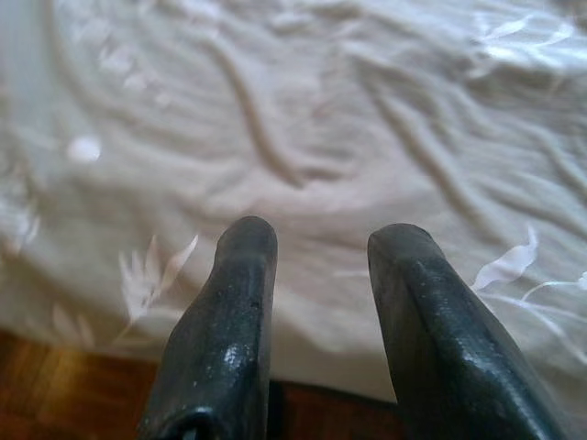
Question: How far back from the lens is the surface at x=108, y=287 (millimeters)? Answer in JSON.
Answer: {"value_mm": 243}

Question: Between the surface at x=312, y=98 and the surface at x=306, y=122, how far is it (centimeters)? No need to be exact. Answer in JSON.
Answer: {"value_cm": 2}

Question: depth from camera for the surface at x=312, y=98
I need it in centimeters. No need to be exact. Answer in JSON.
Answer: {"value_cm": 27}

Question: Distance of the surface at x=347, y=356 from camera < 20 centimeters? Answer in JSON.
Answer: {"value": false}

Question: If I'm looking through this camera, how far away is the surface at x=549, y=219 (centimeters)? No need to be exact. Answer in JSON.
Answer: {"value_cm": 27}

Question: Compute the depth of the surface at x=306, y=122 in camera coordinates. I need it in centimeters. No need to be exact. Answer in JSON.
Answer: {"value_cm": 27}

